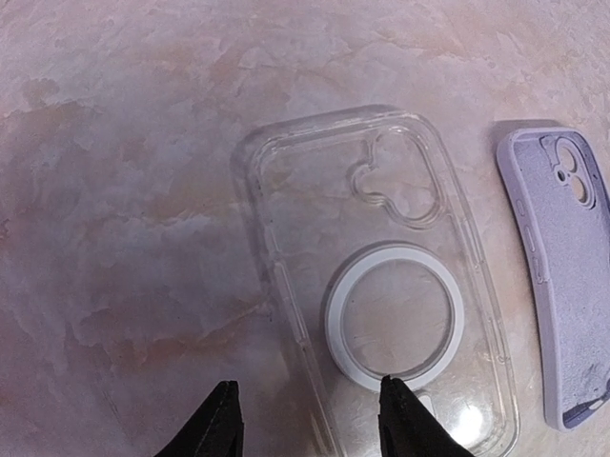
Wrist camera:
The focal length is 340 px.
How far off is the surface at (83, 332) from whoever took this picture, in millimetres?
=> 103 millimetres
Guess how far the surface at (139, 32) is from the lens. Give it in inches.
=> 5.2 inches
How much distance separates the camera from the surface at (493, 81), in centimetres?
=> 15.0 centimetres
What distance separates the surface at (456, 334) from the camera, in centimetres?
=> 12.0 centimetres
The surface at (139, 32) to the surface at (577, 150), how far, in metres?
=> 0.244 metres
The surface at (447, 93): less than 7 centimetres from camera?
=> no
